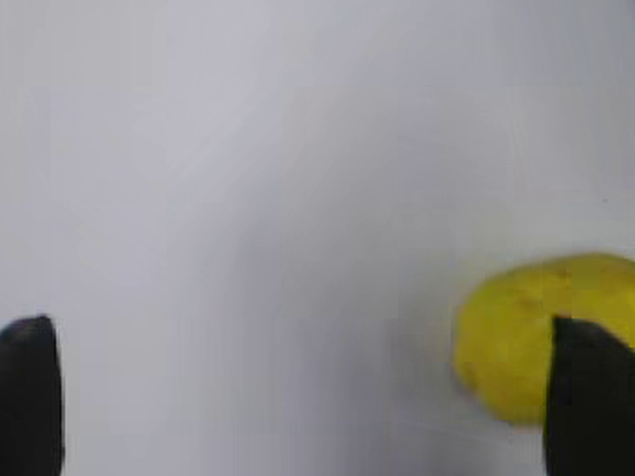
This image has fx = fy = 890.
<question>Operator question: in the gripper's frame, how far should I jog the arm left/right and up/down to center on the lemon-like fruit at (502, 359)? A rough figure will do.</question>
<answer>right 7 cm, down 10 cm</answer>
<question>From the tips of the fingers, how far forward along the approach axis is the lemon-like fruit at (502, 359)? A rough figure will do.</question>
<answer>roughly 16 cm</answer>
